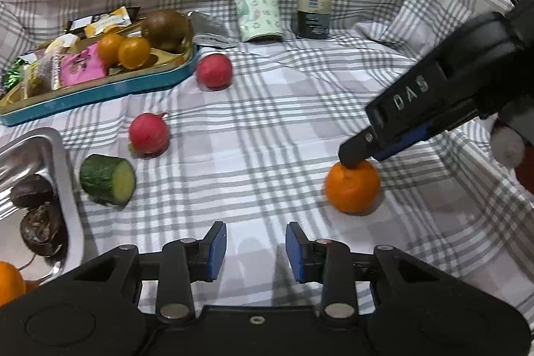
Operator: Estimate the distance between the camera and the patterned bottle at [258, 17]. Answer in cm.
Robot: 35.9
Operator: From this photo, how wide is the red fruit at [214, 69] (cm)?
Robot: 4.0
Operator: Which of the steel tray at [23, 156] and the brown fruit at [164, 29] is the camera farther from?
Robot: brown fruit
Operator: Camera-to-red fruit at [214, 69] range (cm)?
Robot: 28.7
